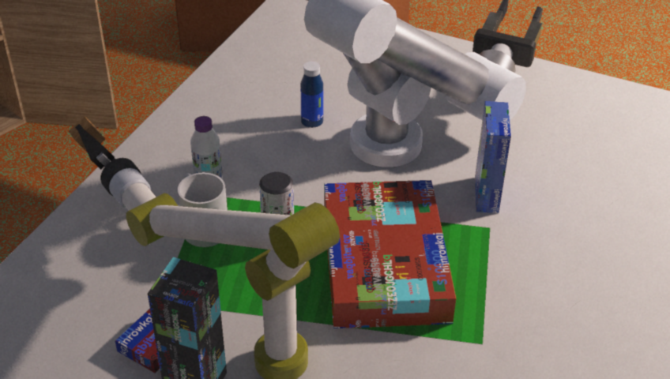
Q1. What's the depth to the box located at (x=492, y=156) in feet?
A1. Depth: 5.3 feet.

Q2. Give me the direct distance from the bottle located at (x=311, y=95) to the box located at (x=492, y=156). Measure in feet.
A2. Just about 1.3 feet.

Q3. In this picture, how far from the camera is the bottle located at (x=311, y=95) in feet?
A3. It's roughly 6.0 feet from the lens.

